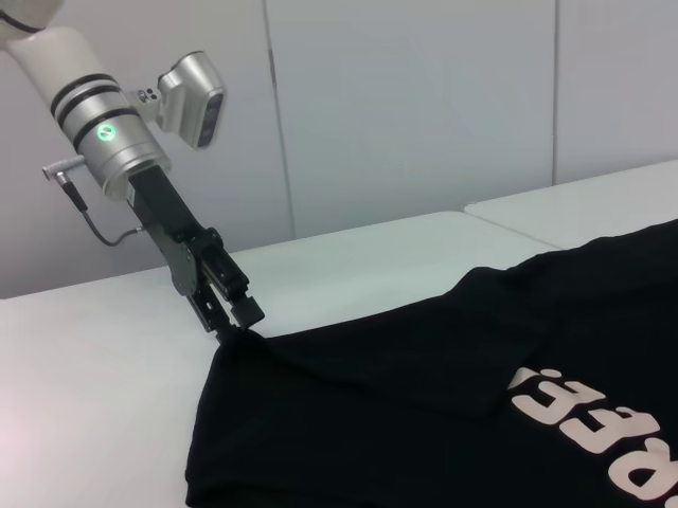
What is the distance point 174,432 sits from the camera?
16.60 inches

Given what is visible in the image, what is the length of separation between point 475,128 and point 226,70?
13.67 inches

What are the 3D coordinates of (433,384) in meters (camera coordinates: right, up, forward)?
(0.060, -0.088, 0.438)

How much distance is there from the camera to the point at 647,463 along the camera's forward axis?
0.345 metres

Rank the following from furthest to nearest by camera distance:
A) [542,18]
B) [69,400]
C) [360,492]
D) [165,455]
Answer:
[542,18] > [69,400] > [165,455] > [360,492]

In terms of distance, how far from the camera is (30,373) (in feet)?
1.713

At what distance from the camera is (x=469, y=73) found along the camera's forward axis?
874 millimetres

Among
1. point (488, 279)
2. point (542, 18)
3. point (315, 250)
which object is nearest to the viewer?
point (488, 279)

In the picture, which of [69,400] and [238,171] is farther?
[238,171]

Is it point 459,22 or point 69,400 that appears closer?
point 69,400

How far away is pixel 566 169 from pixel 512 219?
22.1 centimetres

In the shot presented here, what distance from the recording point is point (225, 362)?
0.484 metres

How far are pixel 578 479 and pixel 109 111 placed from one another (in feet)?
1.288

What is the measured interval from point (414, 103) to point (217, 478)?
0.630m

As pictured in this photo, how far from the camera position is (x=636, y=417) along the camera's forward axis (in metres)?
0.384

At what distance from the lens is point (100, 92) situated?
474 mm

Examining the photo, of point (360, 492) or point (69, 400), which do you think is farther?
point (69, 400)

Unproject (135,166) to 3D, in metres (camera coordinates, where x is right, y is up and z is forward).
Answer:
(-0.152, 0.065, 0.468)

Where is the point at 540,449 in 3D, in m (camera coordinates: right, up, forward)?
(0.110, -0.109, 0.365)

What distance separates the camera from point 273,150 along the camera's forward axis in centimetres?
85.5

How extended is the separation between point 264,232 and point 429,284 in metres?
0.336

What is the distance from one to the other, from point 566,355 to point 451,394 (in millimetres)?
98

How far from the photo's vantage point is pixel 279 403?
431 millimetres
